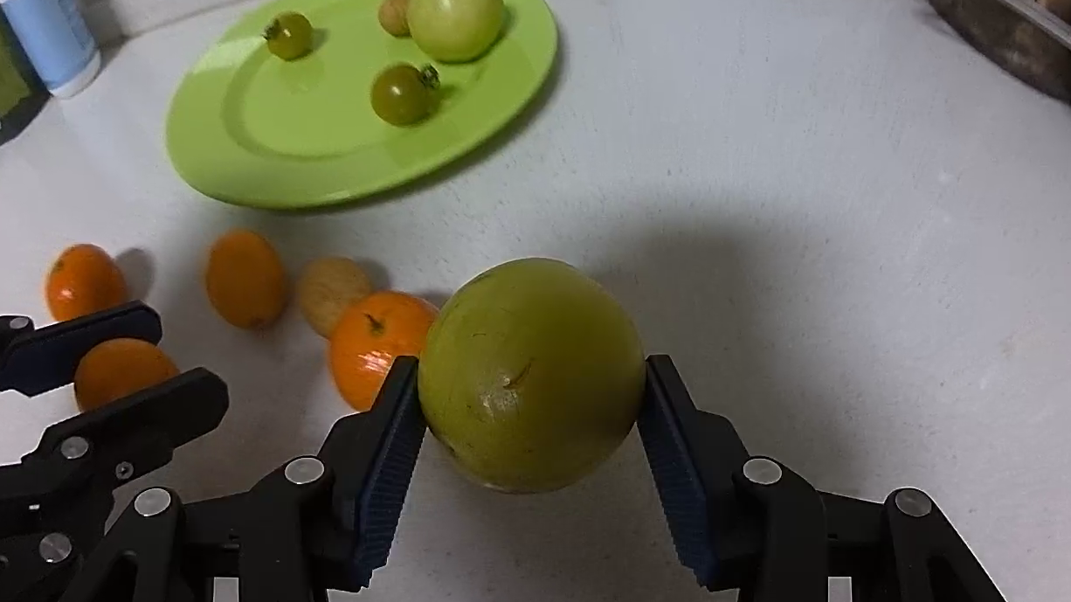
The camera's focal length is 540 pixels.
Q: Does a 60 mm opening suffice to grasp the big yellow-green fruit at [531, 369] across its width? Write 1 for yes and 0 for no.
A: 1
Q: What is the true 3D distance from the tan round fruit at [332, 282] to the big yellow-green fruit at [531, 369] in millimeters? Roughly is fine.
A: 102
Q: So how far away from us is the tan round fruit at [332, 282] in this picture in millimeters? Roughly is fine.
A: 172
